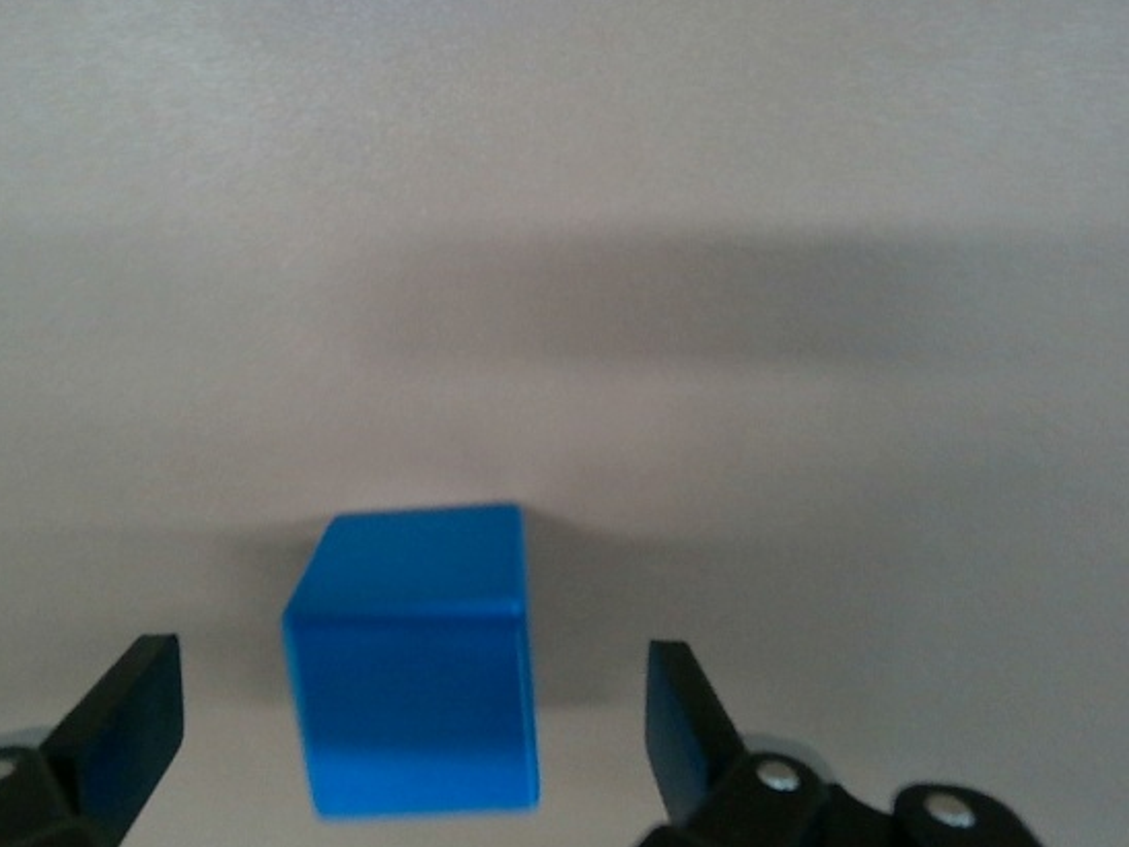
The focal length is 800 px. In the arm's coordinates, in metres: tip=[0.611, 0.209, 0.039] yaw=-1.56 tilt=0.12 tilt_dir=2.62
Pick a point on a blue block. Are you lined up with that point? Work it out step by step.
Blue block: pixel (415, 660)
Going straight down, the gripper lands at: (422, 660)
Offset right in the picture ~ -0.001 m
Offset up in the picture ~ 0.002 m
Picture right, in the arm's axes = (cos(yaw), sin(yaw)) = (cos(-1.56), sin(-1.56)) = (0.011, -1.000)
Picture up, in the arm's axes = (-sin(yaw), cos(yaw)) = (1.000, 0.011)
Move = offset right * picture right + offset up * picture up = -0.001 * (0.011, -1.000) + 0.002 * (1.000, 0.011) = (0.002, 0.001) m
Goal = tip + move = (0.611, 0.209) + (0.002, 0.001) = (0.613, 0.210) m
Distance to move = sqrt(0.002**2 + 0.001**2) = 0.002 m
Lined up (within 0.02 m)? 0.002 < 0.02, so yes
